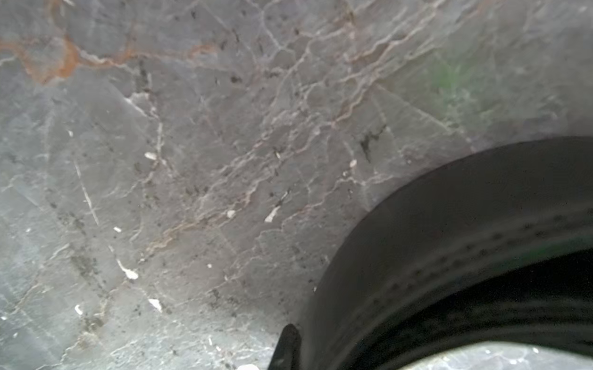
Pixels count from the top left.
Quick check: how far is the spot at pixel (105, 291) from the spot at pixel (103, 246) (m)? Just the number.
0.016
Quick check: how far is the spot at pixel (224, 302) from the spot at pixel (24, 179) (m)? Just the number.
0.064
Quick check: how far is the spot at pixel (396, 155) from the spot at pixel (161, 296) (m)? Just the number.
0.080
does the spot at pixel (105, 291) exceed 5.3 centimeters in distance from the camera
Yes
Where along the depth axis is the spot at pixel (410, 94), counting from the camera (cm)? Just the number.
6.5
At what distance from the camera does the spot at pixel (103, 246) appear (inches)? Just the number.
3.9
